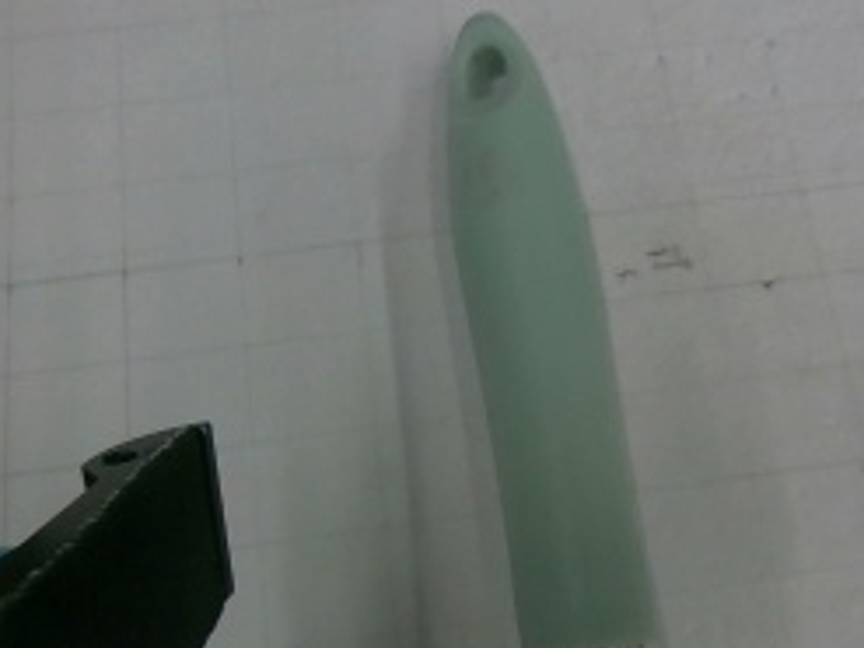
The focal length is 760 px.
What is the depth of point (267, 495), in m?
0.146
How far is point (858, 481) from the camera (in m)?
0.148
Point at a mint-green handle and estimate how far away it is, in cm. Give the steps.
Location: (522, 229)
Edges: (474, 344), (602, 323)
Apparent span = sqrt((602 - 474)^2 + (344 - 323)^2) = 130 px
True span: about 2.3 cm
Depth = focal length * true span / apparent span = 760 * 2.3 / 130 = 13.4 cm
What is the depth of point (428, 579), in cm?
14.3
